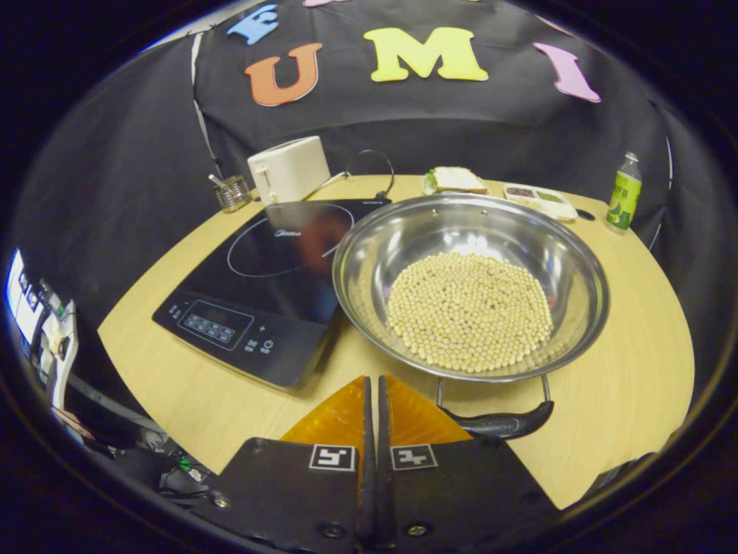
Looking through the camera, the induction cooktop located at 262,293 is about 10 inches away.
The pot located at 468,295 appears at a camera distance of 10 inches.
Of pixel 373,306 and pixel 389,264, nearest the camera position is pixel 373,306.
As for pixel 222,379 and pixel 260,442, the farther away is pixel 222,379.
The distance separating the pot located at 468,295 and the induction cooktop located at 262,293 is roughly 9 inches.
Checking pixel 553,225 against pixel 478,172, the one with less depth is pixel 553,225.
The camera is separated from pixel 406,227 by 13 inches.
